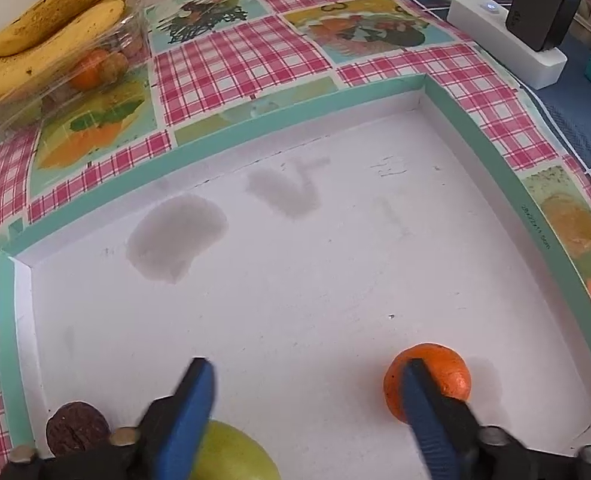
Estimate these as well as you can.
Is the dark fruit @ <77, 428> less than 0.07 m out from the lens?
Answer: Nope.
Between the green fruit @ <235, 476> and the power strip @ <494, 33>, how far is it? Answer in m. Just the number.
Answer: 0.359
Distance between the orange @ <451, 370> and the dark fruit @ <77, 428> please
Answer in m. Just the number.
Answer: 0.166
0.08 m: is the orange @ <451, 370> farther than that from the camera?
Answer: Yep.
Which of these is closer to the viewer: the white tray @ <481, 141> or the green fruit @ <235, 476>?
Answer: green fruit
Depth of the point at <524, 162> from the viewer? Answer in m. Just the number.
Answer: 0.209
